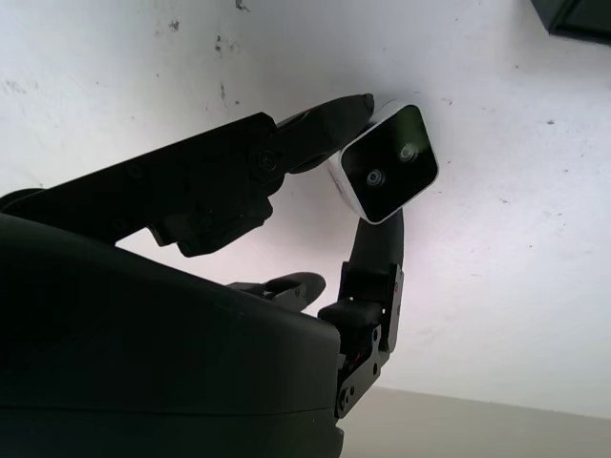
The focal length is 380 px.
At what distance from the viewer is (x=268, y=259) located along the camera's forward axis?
31.3 centimetres

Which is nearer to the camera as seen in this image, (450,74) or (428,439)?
(450,74)

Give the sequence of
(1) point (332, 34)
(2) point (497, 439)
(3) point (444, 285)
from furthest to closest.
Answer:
(2) point (497, 439) → (3) point (444, 285) → (1) point (332, 34)

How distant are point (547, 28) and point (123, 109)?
20.3 cm

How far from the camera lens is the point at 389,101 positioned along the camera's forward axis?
18.2cm

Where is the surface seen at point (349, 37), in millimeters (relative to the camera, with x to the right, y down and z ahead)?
(16, -84, 163)

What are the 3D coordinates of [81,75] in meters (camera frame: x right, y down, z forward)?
(-0.122, -0.081, 0.195)

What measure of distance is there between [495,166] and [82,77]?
230mm

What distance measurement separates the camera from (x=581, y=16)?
108 mm

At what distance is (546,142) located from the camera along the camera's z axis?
19.4 cm

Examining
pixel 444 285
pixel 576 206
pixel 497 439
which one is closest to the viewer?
pixel 576 206

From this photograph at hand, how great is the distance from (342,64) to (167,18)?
0.080 metres

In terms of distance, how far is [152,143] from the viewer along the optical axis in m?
0.230

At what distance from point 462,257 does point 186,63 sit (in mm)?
232

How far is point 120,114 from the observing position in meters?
0.214

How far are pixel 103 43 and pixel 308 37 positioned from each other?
10.0 cm

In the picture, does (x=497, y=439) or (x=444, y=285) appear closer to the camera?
(x=444, y=285)

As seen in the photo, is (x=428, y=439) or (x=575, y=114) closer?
(x=575, y=114)

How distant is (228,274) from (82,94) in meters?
0.187

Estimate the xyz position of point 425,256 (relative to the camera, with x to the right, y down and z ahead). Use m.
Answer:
(0.088, 0.021, 0.296)

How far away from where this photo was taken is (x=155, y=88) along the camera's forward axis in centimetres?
19.6

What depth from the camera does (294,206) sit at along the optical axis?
257 mm

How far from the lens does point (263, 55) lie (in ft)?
0.574
